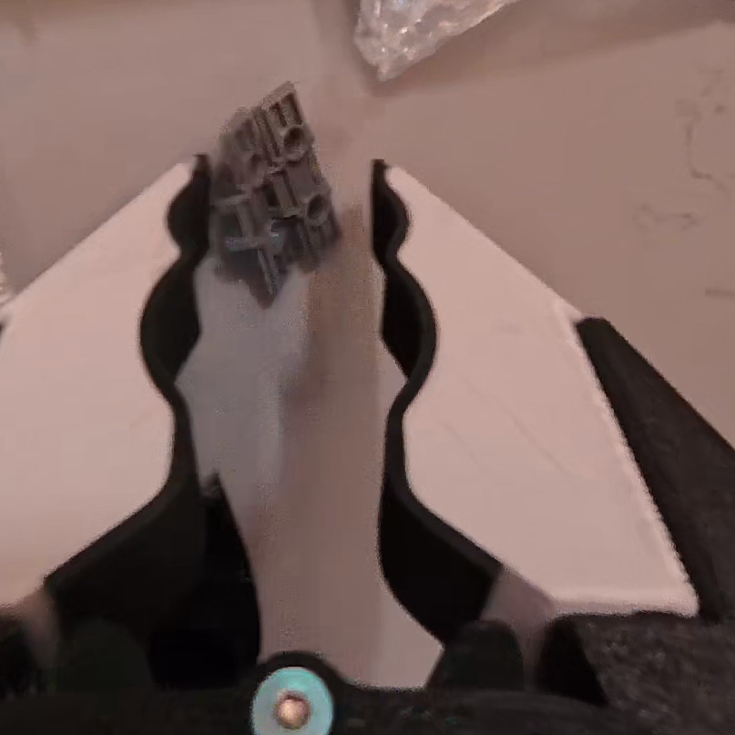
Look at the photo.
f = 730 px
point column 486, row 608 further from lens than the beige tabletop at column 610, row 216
nope
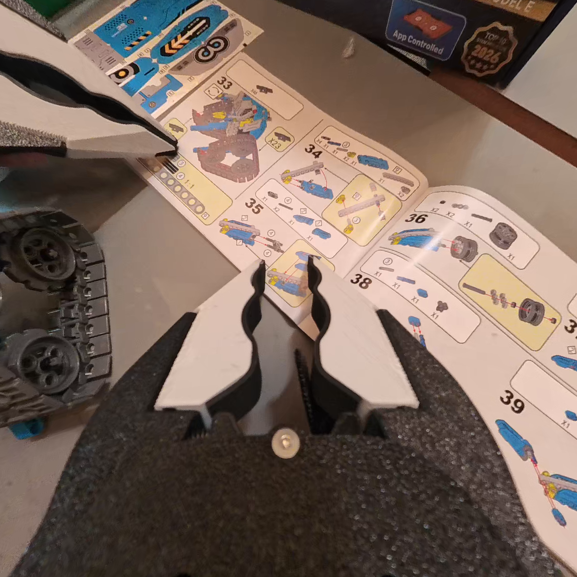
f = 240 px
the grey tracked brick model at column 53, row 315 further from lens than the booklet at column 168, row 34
nope
